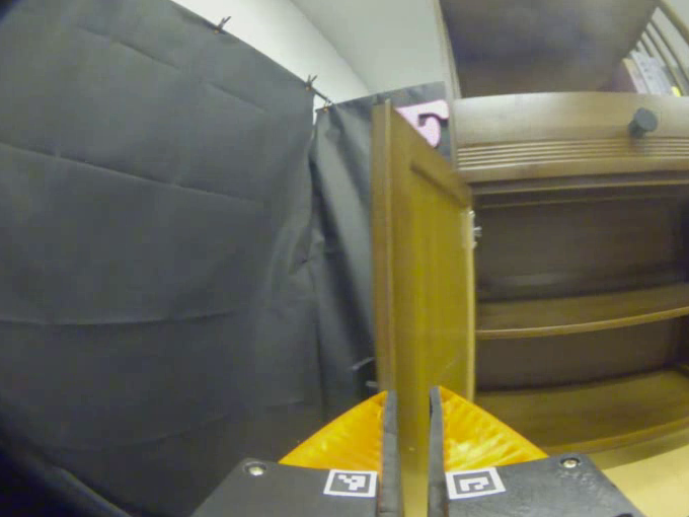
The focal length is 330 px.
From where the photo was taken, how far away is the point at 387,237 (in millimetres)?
214

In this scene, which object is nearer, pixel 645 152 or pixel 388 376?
pixel 388 376

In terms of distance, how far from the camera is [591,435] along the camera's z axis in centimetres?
43.3

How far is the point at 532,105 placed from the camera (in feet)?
1.25

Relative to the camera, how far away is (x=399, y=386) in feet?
0.69

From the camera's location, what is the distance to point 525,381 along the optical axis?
680 mm

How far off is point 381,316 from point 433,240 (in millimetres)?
123

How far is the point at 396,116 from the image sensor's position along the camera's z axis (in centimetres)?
23.1

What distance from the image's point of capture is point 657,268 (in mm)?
498

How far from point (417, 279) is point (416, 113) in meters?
1.33

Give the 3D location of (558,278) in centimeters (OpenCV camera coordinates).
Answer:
(47.7, 6.4, 61.6)

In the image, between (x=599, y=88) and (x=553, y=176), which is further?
(x=599, y=88)

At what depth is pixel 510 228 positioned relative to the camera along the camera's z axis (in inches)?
26.11

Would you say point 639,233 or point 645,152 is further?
point 639,233

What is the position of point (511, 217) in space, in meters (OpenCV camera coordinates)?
(0.377, -0.101, 0.661)

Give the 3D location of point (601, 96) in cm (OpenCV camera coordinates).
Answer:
(39.7, -28.4, 32.8)

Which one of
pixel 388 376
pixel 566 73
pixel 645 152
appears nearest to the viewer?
pixel 388 376

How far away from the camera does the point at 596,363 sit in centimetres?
59.6

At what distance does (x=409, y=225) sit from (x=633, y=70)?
892 millimetres

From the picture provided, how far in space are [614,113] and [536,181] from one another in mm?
196

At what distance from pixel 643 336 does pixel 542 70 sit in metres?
0.87

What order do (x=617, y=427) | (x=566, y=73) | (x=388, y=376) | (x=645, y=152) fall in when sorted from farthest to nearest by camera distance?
(x=566, y=73), (x=617, y=427), (x=645, y=152), (x=388, y=376)

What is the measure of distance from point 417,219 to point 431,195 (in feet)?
0.17
